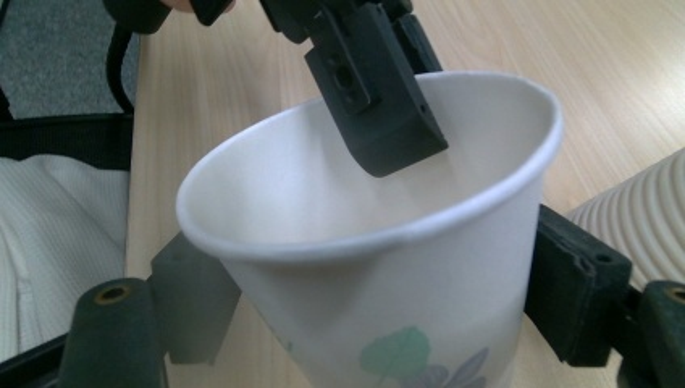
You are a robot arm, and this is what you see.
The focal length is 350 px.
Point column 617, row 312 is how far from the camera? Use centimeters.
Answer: 7
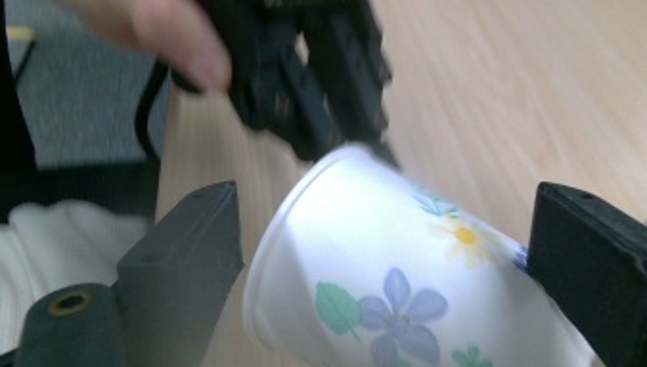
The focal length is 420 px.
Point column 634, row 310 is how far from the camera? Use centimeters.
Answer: 6
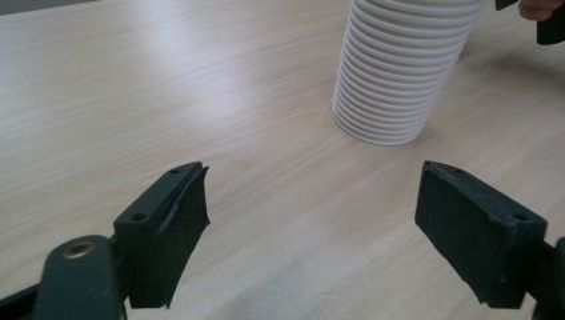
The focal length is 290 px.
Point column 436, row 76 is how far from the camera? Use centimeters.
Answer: 18
